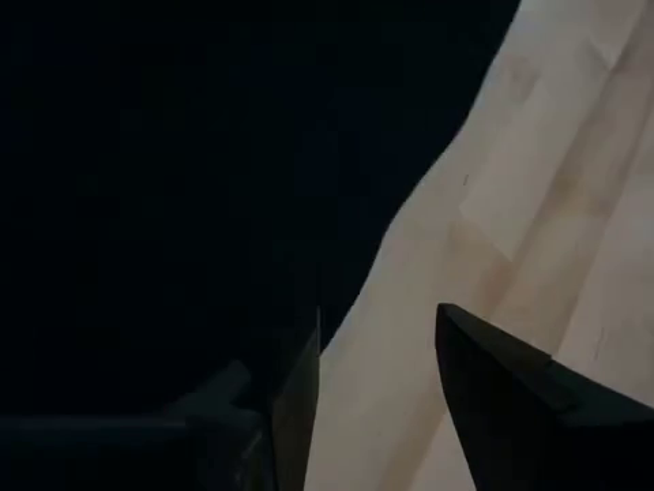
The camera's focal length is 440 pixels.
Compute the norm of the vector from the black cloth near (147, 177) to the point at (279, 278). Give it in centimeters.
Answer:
6.7 cm
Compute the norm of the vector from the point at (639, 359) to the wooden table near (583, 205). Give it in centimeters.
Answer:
10.2 cm
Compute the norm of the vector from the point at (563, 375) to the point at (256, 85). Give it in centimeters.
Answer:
18.0 cm
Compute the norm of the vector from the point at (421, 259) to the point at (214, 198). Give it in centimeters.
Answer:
10.3 cm
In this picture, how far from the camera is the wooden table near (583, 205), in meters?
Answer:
0.275 m
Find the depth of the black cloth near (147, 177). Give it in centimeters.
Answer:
17.9 cm
